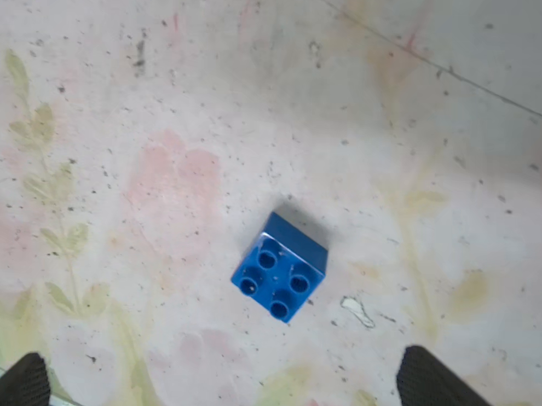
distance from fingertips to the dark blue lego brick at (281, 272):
7.2cm
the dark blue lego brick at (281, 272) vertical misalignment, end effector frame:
down 2.5cm
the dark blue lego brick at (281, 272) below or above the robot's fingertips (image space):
above
